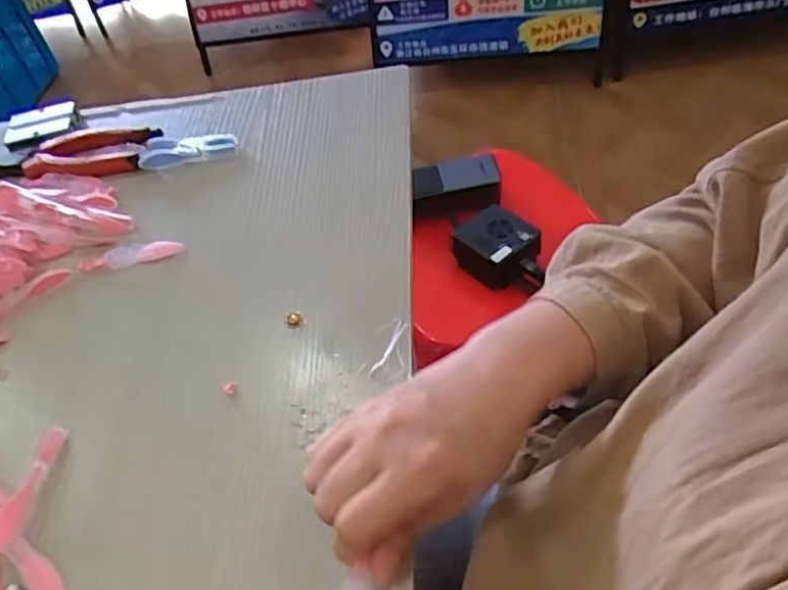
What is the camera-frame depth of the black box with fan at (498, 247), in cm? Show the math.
Edges: (452, 247), (541, 247)
True size parallel to the image plane ≈ 10.5 cm
Size in the image = 541 − 452 = 89 px
Focal length ≈ 620 px
Depth = focal length × true size ÷ size in the image = 620 × 10.5 ÷ 89 = 73.1 cm
